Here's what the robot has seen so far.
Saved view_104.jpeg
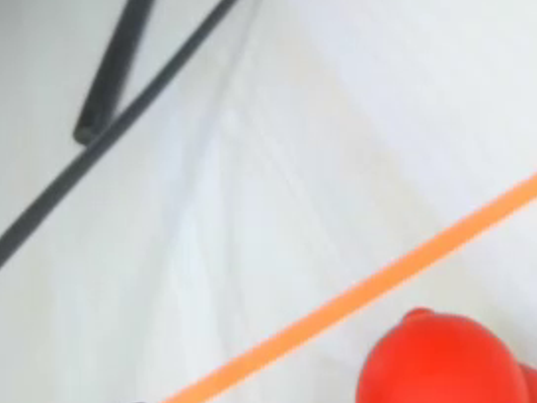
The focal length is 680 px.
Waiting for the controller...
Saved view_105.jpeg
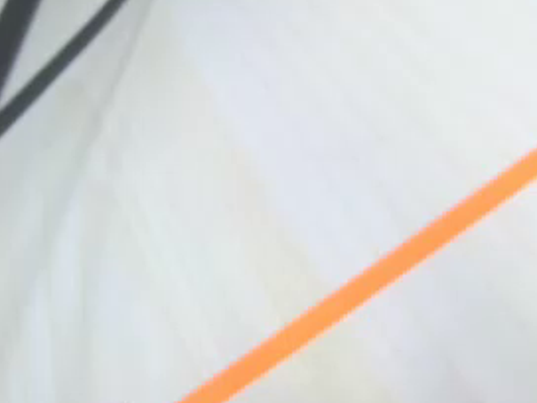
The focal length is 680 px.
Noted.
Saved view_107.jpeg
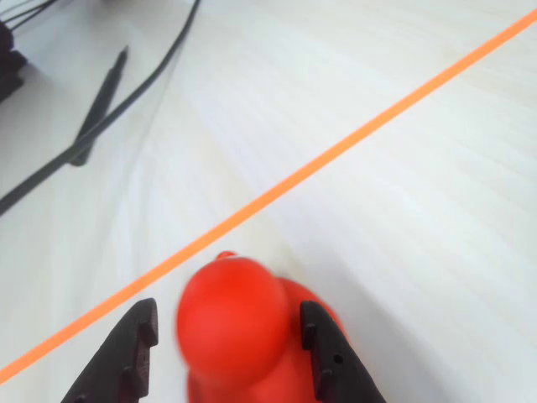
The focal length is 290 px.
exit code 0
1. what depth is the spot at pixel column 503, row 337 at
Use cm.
9.9 centimetres.
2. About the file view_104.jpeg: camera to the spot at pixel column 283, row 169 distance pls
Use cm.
24.5 centimetres.
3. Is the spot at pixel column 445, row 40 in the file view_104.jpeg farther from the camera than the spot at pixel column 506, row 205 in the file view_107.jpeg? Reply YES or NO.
YES.
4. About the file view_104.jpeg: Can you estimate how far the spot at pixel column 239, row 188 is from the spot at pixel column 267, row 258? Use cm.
3.6 centimetres.
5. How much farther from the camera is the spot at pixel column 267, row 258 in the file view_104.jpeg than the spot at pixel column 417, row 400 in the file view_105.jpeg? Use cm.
7.4 centimetres.
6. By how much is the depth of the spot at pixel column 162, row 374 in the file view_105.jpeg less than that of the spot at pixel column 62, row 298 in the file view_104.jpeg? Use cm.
6.1 centimetres.
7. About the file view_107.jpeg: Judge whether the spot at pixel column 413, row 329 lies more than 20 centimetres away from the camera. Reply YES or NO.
NO.
